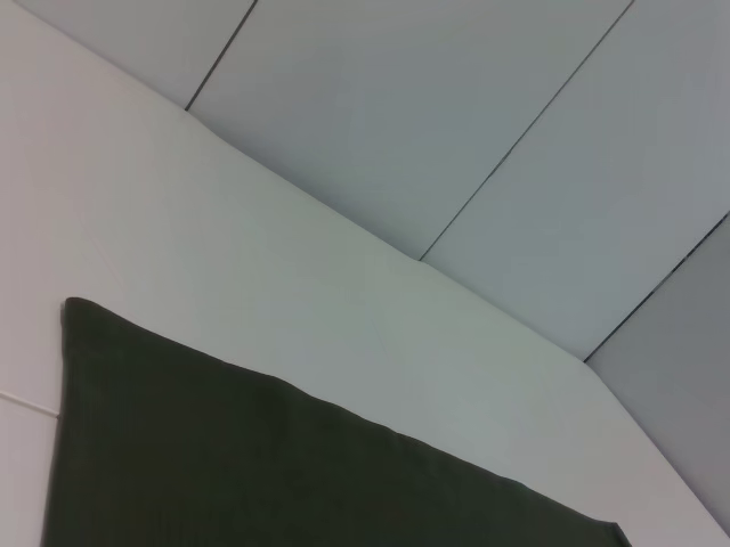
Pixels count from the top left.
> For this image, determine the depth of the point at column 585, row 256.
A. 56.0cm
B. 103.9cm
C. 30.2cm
B.
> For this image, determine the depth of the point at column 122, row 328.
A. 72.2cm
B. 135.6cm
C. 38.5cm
C.
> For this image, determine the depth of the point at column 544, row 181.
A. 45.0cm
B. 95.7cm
B.
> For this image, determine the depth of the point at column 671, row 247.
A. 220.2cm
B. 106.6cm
B.
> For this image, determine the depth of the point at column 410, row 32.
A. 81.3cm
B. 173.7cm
A.
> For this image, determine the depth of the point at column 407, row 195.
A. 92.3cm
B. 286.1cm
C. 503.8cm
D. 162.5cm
A.
